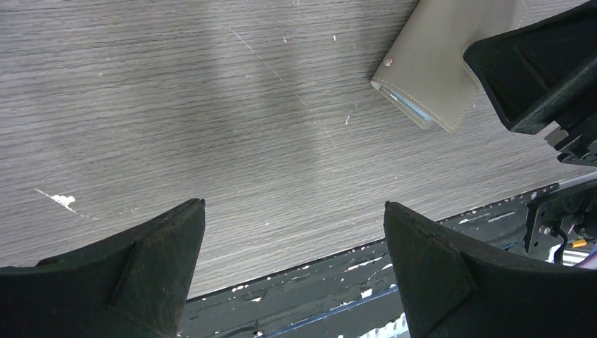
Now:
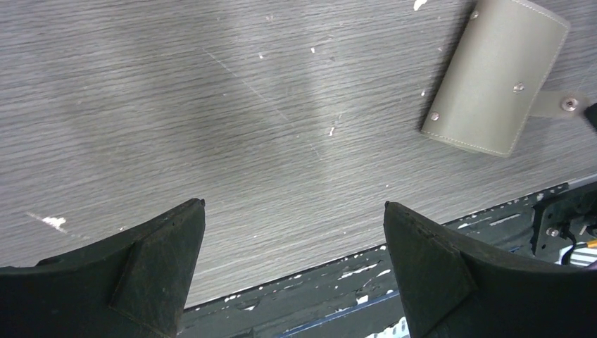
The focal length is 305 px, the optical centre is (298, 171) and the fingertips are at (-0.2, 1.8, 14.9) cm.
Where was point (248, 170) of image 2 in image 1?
[265, 154]
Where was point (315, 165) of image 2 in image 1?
[330, 153]
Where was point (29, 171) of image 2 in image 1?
[42, 144]
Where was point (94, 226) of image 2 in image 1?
[105, 206]
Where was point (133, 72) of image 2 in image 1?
[158, 47]
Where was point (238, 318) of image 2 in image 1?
[244, 310]
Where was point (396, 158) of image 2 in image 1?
[405, 150]
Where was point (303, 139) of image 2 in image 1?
[319, 126]
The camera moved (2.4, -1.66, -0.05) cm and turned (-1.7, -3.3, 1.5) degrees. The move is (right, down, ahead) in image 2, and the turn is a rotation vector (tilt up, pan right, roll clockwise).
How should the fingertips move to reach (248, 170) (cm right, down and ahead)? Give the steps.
In image 1: (265, 154)
Lens distortion: small
Corrected for the turn = (265, 154) rotated by (1.7, 3.3, -1.5) degrees = (282, 146)
Disparity in x = 282 - 248 = 34 px
Pixels from centre = 282 - 298 = -16 px
Depth = (focal length * move right - pixels from centre * move ahead) / disparity = (305 * 2.4 - (-16) * (-0.05)) / 34 = (732 - 0.8) / 34 = 731.2 / 34 = 21.5 cm
Right of the camera = (x - centre x) * depth / focal length = (248 - 298) * 21.5 / 305 = -3.5 cm
Down from the camera = (y - centre y) * depth / focal length = (170 - 171) * 21.5 / 305 = -0.1 cm
Offset = (right, down, depth) - fingertips = (-3.5, -0.1, 21.5) - (-0.2, 1.8, 14.9) = (-3.3, -1.9, 6.6) cm
Is that point where the fingertips would close? no
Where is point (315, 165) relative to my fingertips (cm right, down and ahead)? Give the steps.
In image 1: (330, 153)
Lens distortion: small
Corrected for the turn = (330, 153) rotated by (1.7, 3.3, -1.5) degrees = (347, 143)
Disparity in x = 347 - 315 = 32 px
Pixels from centre = 347 - 298 = 49 px
Depth = (focal length * move right - pixels from centre * move ahead) / disparity = (305 * 2.4 - 49 * (-0.05)) / 32 = (732 - (-2.45)) / 32 = 734.45 / 32 = 23.0 cm
Right of the camera = (x - centre x) * depth / focal length = (315 - 298) * 23.0 / 305 = 1.3 cm
Down from the camera = (y - centre y) * depth / focal length = (165 - 171) * 23.0 / 305 = -0.5 cm
Offset = (right, down, depth) - fingertips = (1.3, -0.5, 23.0) - (-0.2, 1.8, 14.9) = (1.5, -2.3, 8.1) cm
Is that point where the fingertips would close? no
